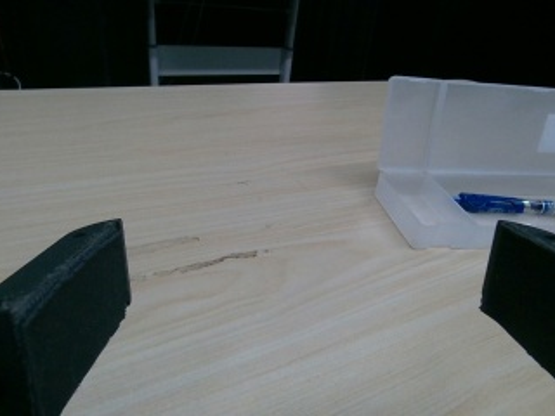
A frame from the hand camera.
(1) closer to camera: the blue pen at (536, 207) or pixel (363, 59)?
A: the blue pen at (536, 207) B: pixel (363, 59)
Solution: A
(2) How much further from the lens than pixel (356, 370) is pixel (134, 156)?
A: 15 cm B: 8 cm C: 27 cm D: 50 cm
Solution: A
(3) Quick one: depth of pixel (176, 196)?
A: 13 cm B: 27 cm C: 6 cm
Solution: B
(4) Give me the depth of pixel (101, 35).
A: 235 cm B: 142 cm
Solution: B
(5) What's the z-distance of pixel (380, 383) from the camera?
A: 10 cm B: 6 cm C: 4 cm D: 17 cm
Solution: D
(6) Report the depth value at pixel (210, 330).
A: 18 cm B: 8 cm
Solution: A
